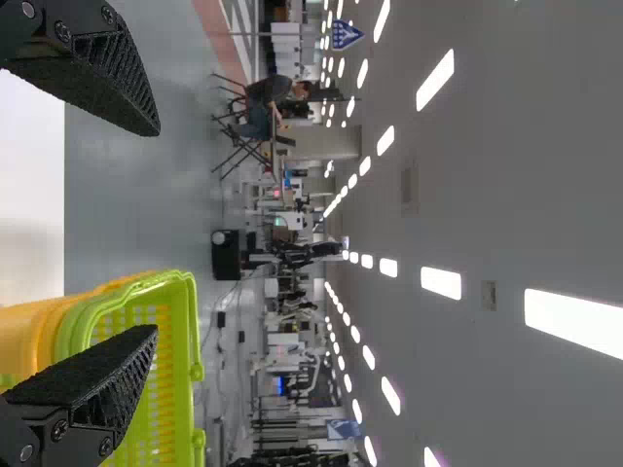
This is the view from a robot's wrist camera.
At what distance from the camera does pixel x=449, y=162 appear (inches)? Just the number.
166.2
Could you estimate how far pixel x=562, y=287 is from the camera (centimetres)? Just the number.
246.8
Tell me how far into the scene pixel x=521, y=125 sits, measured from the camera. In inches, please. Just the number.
114.4
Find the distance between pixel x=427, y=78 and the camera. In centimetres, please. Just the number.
478.2
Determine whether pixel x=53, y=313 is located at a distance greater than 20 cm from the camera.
yes
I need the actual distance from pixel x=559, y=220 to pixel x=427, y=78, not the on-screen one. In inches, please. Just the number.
115.7
